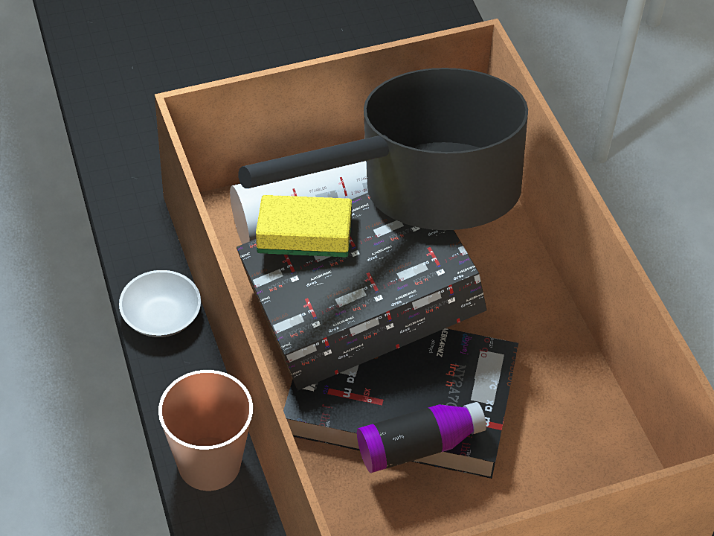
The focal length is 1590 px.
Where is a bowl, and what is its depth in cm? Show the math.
Position in the image: (160, 303)
Edge pixels: (119, 303), (200, 303)
Apparent span = 200 - 119 = 81 px
Real span: about 8.7 cm
Distance = focal length * real span / apparent span = 1590 * 8.7 / 81 = 170.8 cm
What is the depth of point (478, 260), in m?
1.793
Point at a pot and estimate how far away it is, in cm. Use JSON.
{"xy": [431, 125], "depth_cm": 174.3}
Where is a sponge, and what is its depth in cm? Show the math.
Position in the image: (304, 225)
Edge pixels: (257, 223), (350, 228)
Apparent span = sqrt((350 - 257)^2 + (228 - 223)^2) = 93 px
Real span: about 9.6 cm
Distance = focal length * real span / apparent span = 1590 * 9.6 / 93 = 164.1 cm
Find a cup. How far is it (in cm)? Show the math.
Position in the image: (207, 423)
Edge pixels: (188, 484), (214, 370)
Apparent span = sqrt((214 - 188)^2 + (484 - 370)^2) = 117 px
Real span: about 11.9 cm
Distance = focal length * real span / apparent span = 1590 * 11.9 / 117 = 161.7 cm
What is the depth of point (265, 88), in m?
1.744
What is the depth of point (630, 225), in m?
2.732
